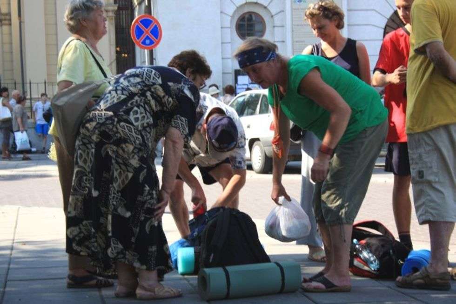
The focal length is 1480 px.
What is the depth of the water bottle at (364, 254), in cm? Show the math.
Edges: (353, 239), (376, 273)
Physical size ≈ 27.3 cm
Apparent size = √((376 − 353)² + (273 − 239)²) = 41 px
Depth = focal length × physical size ÷ apparent size = 1480 × 27.3 ÷ 41 = 985.5 cm
